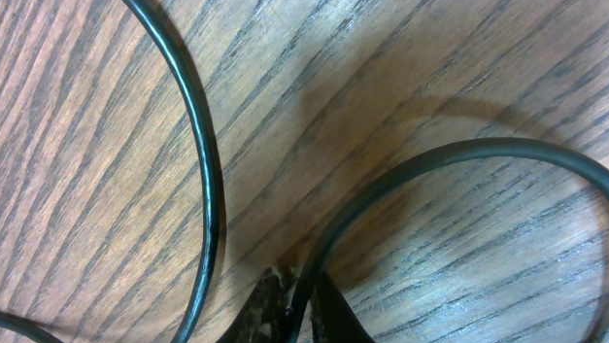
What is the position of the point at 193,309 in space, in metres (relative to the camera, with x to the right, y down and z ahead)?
(-0.039, 0.048, 0.110)

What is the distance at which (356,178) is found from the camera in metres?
0.084

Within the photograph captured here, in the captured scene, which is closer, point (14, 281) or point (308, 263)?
point (308, 263)

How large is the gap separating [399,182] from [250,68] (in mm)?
49

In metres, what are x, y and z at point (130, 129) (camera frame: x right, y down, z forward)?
(-0.053, -0.013, 0.095)

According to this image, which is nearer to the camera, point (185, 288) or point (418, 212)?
point (418, 212)

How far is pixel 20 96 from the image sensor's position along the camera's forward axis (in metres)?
0.101

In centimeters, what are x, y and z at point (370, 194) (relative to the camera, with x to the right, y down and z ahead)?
(1.8, 0.6, 8.5)

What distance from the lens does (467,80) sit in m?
0.071

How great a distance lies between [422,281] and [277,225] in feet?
0.146

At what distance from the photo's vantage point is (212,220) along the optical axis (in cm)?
9.7

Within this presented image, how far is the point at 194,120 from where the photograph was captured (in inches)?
3.46

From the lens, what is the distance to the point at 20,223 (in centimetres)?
11.9

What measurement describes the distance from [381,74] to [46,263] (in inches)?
5.60

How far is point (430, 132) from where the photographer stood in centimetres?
7.7

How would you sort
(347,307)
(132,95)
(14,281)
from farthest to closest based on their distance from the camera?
1. (14,281)
2. (132,95)
3. (347,307)

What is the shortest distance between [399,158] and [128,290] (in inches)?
4.25

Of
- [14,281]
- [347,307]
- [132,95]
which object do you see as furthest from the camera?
[14,281]

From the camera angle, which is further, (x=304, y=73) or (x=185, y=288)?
(x=185, y=288)

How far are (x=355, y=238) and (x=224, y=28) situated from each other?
6.6 cm

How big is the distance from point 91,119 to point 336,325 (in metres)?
0.093

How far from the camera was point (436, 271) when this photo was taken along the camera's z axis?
8.7 centimetres

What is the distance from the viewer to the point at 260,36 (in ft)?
0.258
